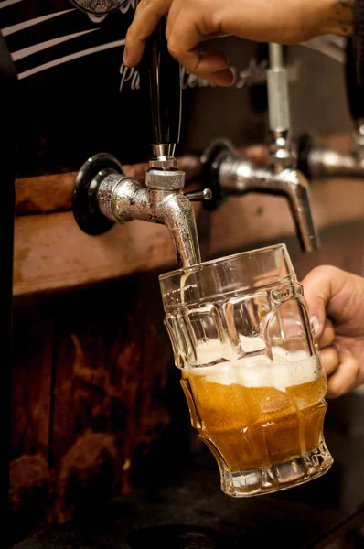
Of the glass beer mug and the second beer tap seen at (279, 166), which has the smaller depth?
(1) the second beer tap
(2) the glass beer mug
2
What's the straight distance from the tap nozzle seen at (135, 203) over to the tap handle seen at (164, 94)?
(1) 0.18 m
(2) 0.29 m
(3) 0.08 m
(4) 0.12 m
3
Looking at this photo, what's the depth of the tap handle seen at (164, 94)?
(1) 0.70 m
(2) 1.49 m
1
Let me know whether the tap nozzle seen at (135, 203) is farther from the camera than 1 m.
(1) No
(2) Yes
1
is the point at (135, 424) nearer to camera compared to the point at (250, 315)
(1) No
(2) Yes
1
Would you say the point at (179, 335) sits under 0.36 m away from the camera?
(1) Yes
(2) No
2
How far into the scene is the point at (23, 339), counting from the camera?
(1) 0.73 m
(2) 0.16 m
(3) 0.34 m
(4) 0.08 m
1
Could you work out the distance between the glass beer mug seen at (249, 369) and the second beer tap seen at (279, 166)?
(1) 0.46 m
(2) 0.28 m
2
